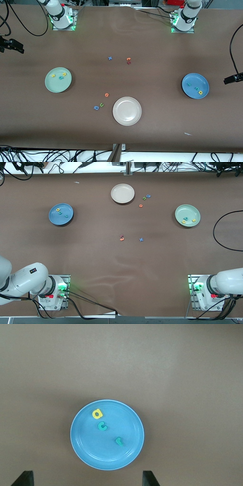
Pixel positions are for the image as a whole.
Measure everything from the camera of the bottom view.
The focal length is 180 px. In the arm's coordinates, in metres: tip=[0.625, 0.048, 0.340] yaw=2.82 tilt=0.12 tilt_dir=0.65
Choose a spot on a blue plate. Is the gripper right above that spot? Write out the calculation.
Blue plate: pixel (99, 452)
Where the gripper would land: (105, 404)
Offset right in the image ≈ -0.018 m
Offset up in the image ≈ -0.139 m
Image right, in the arm's axes = (cos(yaw), sin(yaw)) = (cos(2.82), sin(2.82)) = (-0.949, 0.316)
Image up, in the arm's axes = (-sin(yaw), cos(yaw)) = (-0.316, -0.949)
Move = offset right × image right + offset up × image up = -0.018 × (-0.949, 0.316) + (-0.139) × (-0.316, -0.949) = (0.061, 0.126) m
New position = tip + move = (0.625, 0.048) + (0.061, 0.126) = (0.686, 0.174) m
Distance to move = √(0.061² + 0.126²) = 0.140 m
Lined up (within 0.02 m)? 0.140 ≥ 0.02, so no
